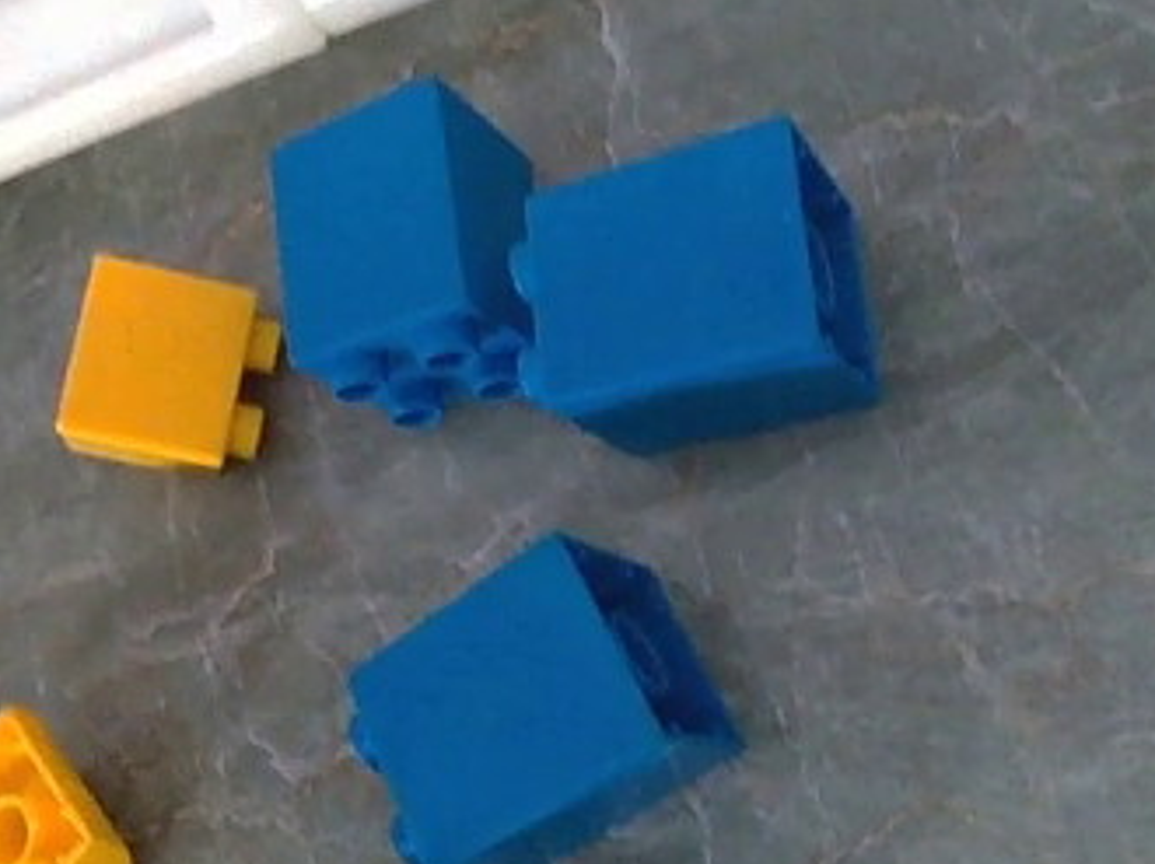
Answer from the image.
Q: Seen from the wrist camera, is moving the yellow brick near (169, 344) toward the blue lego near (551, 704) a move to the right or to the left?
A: Right.
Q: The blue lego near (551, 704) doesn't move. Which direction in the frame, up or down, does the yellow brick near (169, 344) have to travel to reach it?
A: Down.
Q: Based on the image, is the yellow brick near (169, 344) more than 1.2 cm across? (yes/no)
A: Yes.
